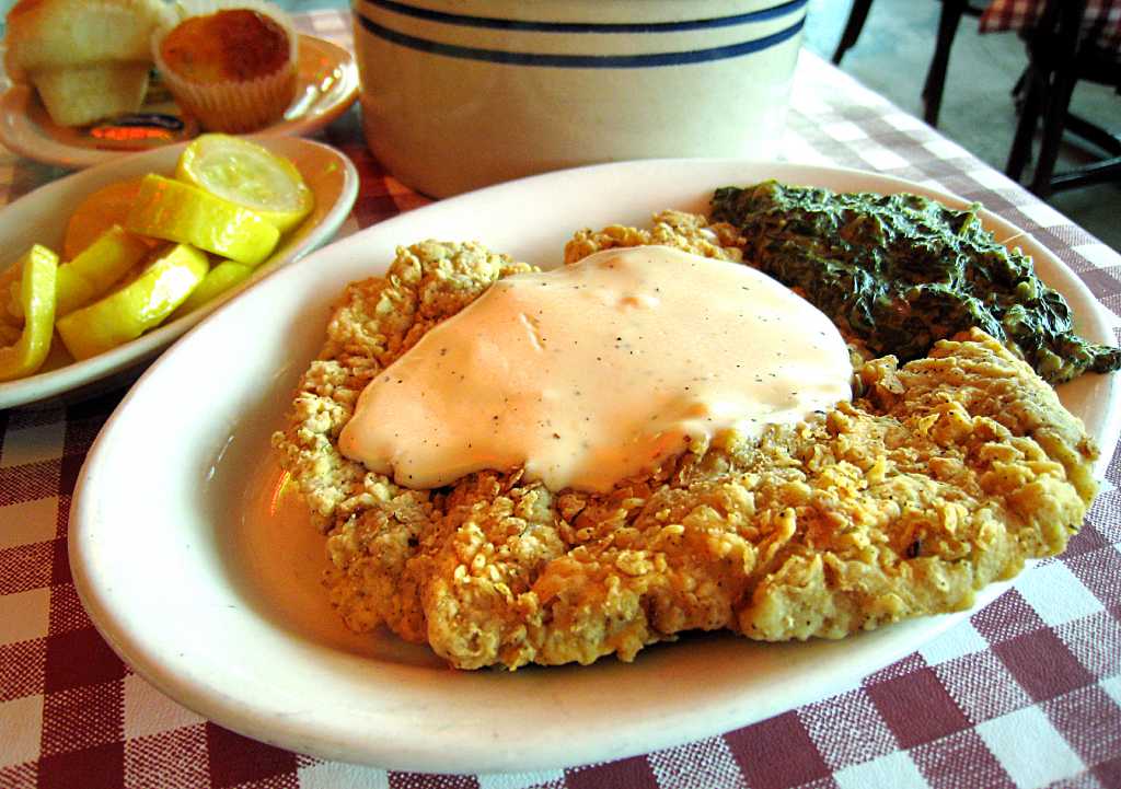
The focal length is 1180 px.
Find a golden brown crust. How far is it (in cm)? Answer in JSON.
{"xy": [701, 513], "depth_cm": 31.1}
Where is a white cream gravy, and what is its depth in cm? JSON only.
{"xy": [599, 372], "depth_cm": 35.2}
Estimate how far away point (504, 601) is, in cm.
30.4
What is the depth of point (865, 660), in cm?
28.4
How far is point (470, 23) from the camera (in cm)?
45.8
